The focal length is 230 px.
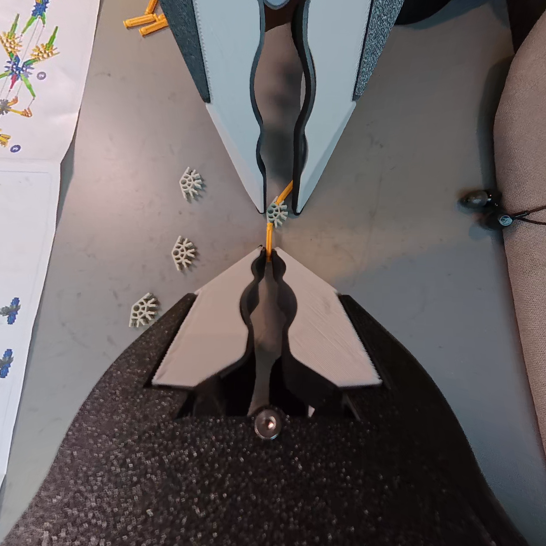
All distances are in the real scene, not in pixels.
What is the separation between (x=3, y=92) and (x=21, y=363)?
0.194 m

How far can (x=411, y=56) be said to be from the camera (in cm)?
18.5

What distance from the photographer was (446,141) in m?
0.173

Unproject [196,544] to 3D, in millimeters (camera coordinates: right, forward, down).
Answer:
(-12, 37, 43)

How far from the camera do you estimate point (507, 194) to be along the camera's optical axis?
152mm

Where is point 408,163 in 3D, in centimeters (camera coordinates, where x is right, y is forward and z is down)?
(9.7, 16.9, -7.9)

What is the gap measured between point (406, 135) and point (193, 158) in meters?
0.155

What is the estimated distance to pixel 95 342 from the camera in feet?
0.472

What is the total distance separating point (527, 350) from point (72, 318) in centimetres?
27.9

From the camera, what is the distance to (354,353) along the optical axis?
0.073 metres

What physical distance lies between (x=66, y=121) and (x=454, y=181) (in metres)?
0.280

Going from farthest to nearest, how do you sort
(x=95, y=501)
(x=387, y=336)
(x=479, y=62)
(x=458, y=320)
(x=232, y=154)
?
(x=479, y=62) > (x=458, y=320) > (x=232, y=154) > (x=387, y=336) > (x=95, y=501)

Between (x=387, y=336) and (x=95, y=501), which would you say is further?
(x=387, y=336)

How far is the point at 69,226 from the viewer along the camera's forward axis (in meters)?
0.156

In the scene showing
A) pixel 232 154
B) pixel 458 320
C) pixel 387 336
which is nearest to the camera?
pixel 387 336

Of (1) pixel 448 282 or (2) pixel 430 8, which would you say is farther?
(2) pixel 430 8

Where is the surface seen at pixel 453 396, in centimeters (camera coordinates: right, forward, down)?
(10.9, 14.2, 7.5)

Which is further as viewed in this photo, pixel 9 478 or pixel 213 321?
pixel 9 478

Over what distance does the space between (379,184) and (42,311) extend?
0.237 m

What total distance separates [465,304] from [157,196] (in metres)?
0.216

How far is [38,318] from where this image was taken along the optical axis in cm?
14.6

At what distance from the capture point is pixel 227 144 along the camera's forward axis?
0.123 m

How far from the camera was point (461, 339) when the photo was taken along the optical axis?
5.83 inches
